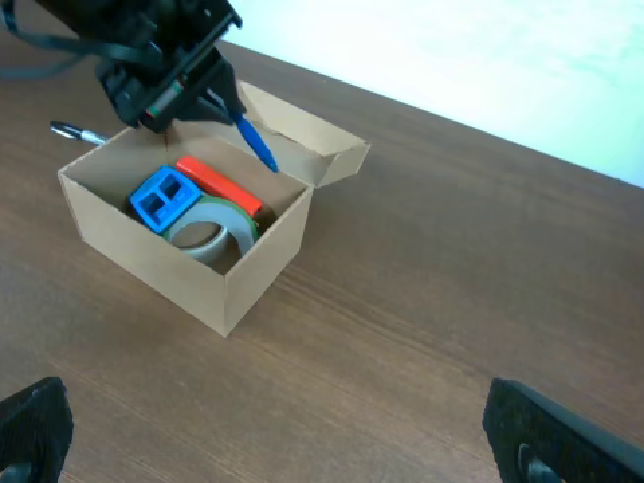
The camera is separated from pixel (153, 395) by 363 mm.
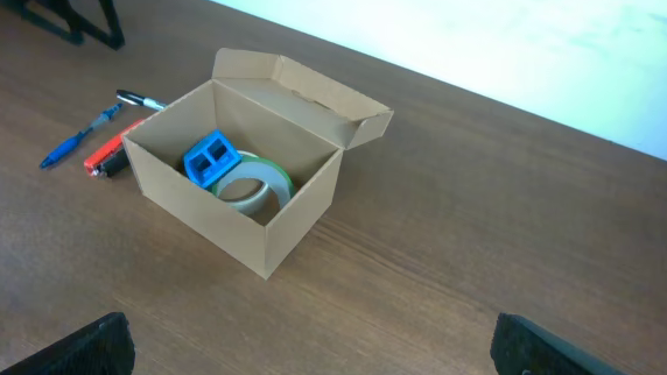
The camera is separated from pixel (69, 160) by 475 mm.
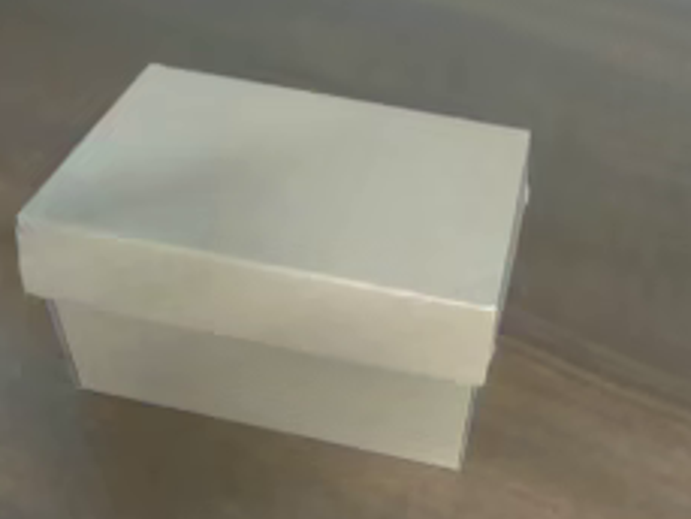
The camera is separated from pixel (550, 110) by 638 mm.
